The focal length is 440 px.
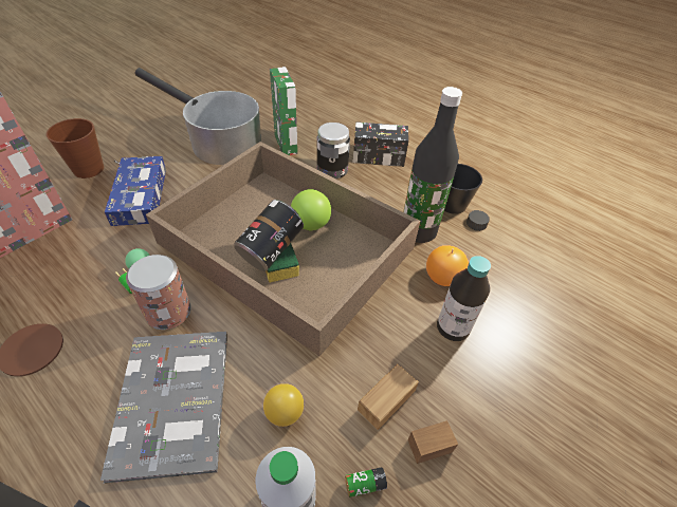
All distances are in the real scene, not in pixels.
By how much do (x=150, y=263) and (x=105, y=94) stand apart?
31.02 inches

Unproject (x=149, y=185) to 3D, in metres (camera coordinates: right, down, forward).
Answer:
(-0.389, -0.140, 0.912)

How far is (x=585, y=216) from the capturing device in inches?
37.69

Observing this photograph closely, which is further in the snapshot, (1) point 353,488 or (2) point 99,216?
(2) point 99,216

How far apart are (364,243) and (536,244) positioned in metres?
0.349

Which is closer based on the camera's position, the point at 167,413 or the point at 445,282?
the point at 167,413

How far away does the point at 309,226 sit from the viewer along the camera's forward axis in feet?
2.798

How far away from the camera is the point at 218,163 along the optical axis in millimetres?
1025

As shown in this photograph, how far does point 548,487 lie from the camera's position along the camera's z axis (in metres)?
0.590

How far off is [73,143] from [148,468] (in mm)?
667

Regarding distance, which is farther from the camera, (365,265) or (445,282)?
(365,265)

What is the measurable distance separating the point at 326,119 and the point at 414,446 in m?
0.853

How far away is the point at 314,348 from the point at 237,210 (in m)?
0.370

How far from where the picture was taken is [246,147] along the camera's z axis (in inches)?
40.19

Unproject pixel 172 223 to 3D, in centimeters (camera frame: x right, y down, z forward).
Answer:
(-31.9, -5.8, 85.3)

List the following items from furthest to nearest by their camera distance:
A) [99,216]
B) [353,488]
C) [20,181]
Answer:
[99,216] > [20,181] > [353,488]

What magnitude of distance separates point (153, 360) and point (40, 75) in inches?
42.16

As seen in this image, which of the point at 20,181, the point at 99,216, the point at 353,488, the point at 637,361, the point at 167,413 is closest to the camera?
the point at 353,488

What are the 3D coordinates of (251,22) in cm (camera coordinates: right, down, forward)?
(-31.2, -82.8, 158.7)

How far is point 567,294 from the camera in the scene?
811 mm

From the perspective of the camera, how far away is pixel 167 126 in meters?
1.127

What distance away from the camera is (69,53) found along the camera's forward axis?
4.512ft

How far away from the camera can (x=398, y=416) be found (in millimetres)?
647
